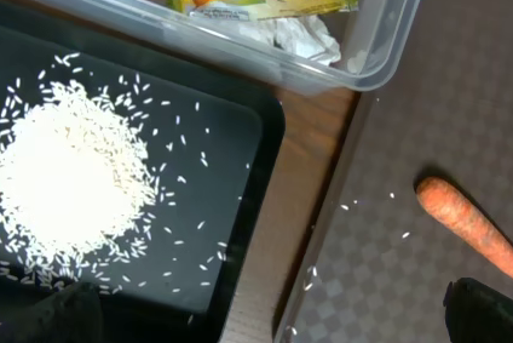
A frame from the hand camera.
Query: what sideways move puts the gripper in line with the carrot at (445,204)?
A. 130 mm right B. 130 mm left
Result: A
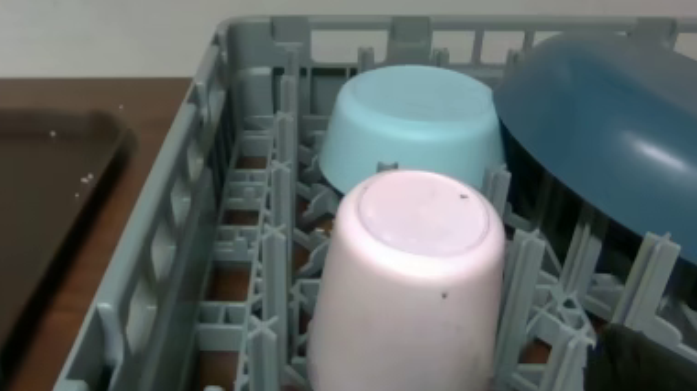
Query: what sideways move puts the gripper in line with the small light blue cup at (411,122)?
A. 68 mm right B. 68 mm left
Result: A
